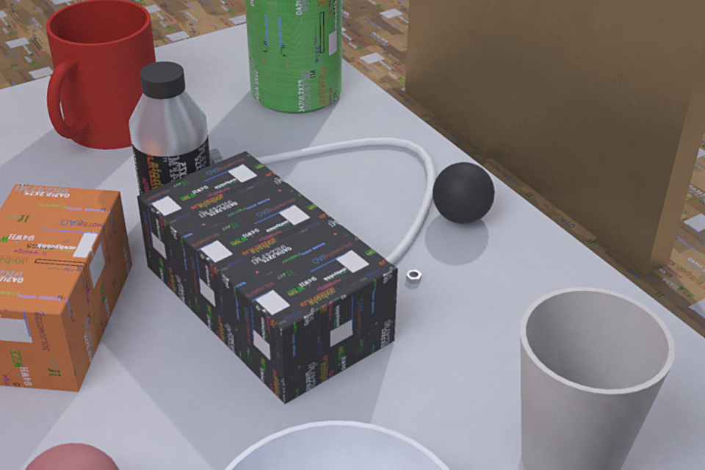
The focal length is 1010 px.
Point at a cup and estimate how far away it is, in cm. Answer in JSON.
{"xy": [592, 357], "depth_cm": 58.2}
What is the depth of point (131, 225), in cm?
76.7
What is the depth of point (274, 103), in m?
0.885
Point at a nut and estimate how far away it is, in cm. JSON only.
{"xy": [413, 274], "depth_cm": 72.1}
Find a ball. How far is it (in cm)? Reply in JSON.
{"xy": [463, 192], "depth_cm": 73.9}
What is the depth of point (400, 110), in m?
0.900
